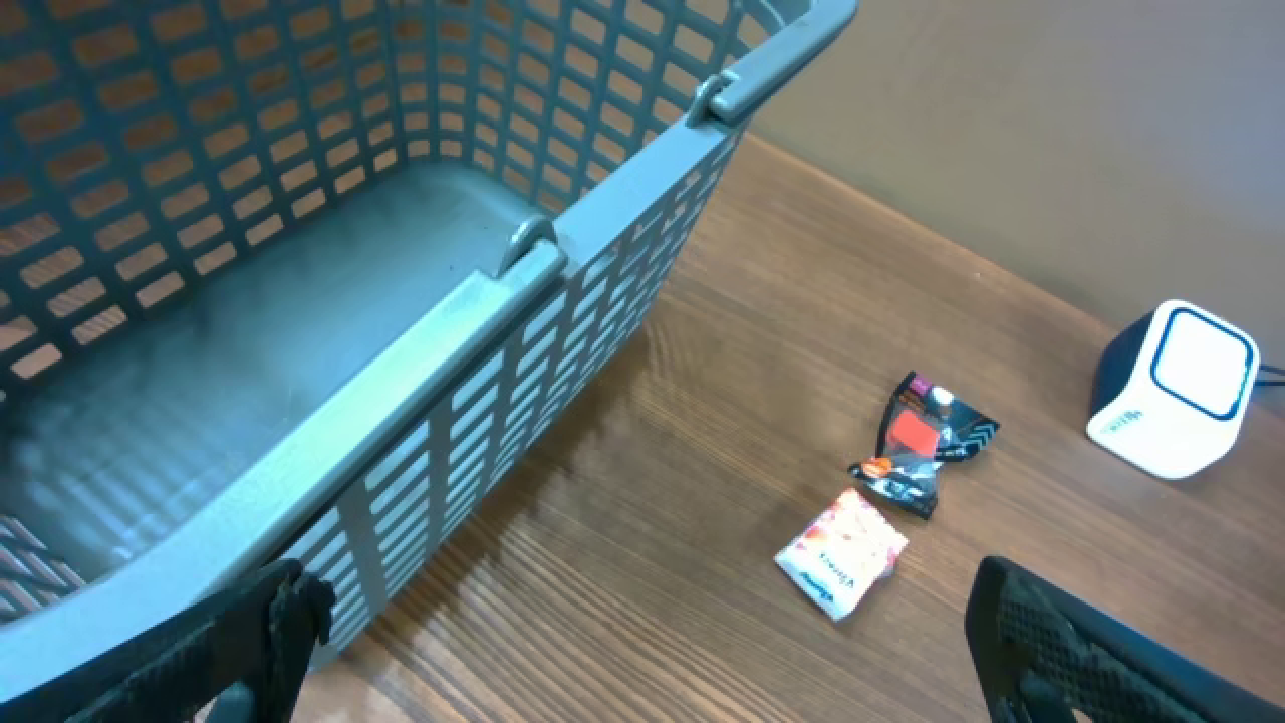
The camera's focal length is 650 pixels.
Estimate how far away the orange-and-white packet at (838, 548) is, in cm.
38.5
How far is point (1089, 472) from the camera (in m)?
0.535
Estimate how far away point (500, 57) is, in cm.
46.6
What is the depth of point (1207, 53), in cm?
49.7
